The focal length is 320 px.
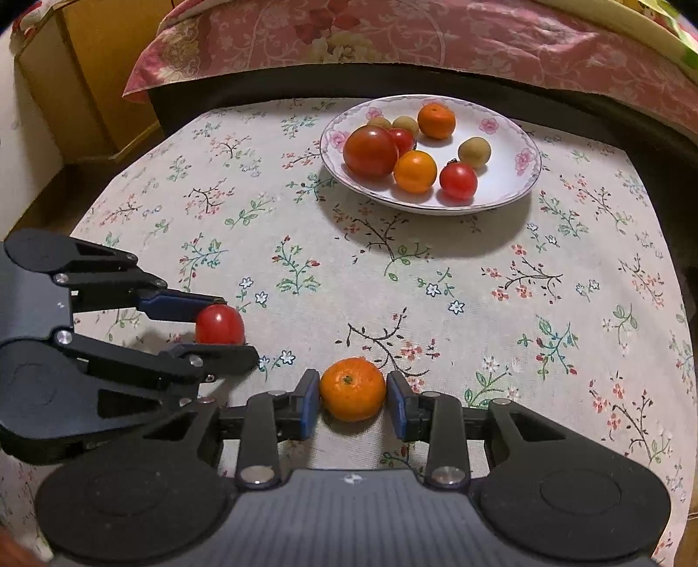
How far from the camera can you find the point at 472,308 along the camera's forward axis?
0.19m

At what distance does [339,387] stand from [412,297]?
0.289ft

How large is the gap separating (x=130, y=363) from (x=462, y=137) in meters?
0.32

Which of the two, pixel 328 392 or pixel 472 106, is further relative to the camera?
pixel 472 106

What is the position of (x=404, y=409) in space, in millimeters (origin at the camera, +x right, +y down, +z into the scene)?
(17, 35, 103)

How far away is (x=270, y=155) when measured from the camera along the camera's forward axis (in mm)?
301

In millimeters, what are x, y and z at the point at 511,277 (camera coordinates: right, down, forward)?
(106, -17, 199)

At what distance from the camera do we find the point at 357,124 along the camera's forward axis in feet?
0.91

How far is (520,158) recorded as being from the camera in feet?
0.76

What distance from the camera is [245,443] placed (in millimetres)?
68

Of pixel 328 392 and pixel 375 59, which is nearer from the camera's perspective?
pixel 328 392

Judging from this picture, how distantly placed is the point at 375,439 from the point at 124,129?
967 mm

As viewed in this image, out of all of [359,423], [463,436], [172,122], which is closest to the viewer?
[463,436]

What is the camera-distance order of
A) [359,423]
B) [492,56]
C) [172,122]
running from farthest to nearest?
[172,122] > [492,56] > [359,423]

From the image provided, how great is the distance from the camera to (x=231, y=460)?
146 millimetres

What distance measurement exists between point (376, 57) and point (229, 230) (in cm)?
25.5

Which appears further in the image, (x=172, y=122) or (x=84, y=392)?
(x=172, y=122)

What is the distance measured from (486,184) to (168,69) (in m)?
0.48

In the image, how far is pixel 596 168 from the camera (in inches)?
9.91

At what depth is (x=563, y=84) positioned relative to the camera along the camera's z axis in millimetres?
232

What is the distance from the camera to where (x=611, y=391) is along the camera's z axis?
0.15 meters

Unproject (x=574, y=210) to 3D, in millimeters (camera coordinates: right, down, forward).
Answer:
(191, -79, 223)

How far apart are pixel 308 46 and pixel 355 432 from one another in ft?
1.33
